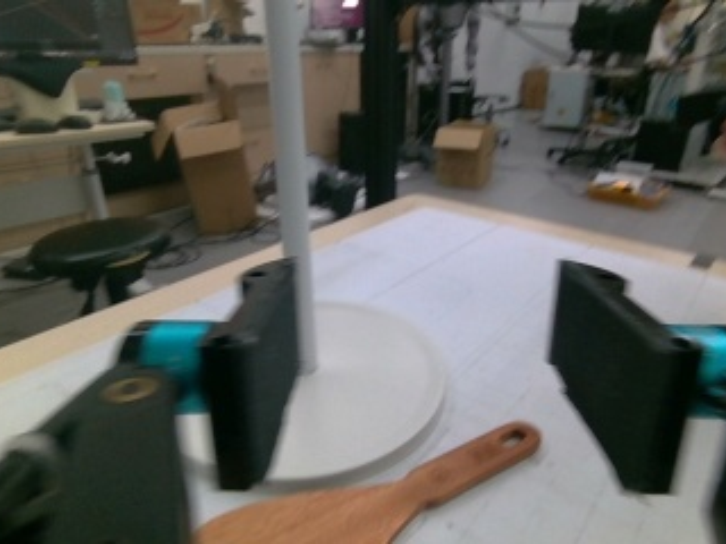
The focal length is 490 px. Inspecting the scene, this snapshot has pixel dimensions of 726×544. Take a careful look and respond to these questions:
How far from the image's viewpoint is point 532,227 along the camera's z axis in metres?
0.695

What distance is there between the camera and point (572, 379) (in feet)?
0.301

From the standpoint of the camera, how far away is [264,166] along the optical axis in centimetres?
294.6

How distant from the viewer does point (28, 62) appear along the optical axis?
1504 millimetres

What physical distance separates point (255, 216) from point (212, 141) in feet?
1.513

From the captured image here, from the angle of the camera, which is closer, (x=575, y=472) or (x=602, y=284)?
(x=602, y=284)

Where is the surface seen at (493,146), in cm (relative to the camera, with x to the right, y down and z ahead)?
(85.7, -82.8, 320.6)

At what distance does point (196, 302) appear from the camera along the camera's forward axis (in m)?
0.491

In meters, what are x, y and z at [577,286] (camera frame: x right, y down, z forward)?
(0.040, 0.003, 0.091)

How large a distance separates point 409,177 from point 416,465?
3185 millimetres

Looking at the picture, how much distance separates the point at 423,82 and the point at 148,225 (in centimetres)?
293.6

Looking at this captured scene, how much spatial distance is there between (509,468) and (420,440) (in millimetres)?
56

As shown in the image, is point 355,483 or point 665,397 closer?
point 665,397

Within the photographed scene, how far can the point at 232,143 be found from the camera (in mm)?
2181

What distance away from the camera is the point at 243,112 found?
2.915 meters

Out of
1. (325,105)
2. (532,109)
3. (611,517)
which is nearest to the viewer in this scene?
(611,517)

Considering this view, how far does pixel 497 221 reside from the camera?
0.718 m

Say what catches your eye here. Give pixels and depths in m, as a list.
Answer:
- spatula (375, 499): 0.270 m
